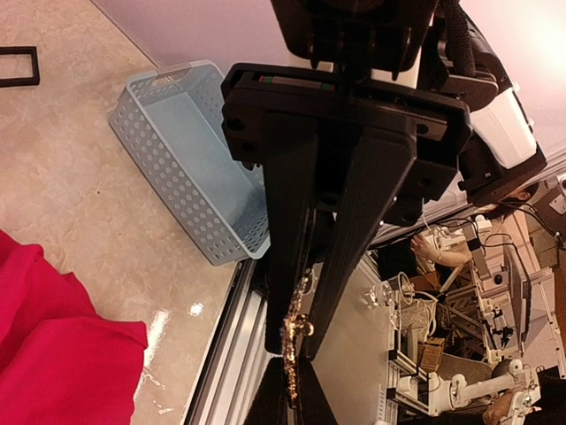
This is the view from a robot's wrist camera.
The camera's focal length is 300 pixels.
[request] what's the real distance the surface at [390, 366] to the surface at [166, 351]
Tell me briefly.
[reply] 629 millimetres or so.
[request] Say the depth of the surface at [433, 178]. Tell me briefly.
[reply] About 119 millimetres.
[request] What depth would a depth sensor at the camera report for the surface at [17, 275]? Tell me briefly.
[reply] Depth: 180 millimetres.
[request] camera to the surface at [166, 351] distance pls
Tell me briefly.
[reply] Somewhere near 334 millimetres.
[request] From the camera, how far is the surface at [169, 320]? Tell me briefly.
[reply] Looks like 354 millimetres.
